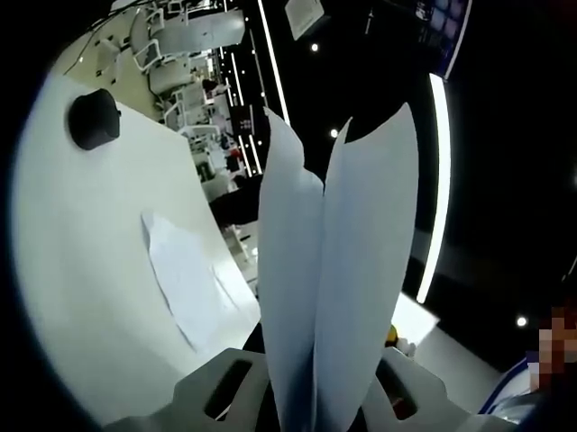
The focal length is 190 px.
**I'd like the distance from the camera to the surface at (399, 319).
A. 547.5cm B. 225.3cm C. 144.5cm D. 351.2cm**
B

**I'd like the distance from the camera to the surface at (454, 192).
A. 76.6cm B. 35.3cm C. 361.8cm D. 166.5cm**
D

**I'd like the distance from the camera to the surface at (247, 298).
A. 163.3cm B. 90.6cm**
B

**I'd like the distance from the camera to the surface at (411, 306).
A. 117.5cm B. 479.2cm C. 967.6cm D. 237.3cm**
D

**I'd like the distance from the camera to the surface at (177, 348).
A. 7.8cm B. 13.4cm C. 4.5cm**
B

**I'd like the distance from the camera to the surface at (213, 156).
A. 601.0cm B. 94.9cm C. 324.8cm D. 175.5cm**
C

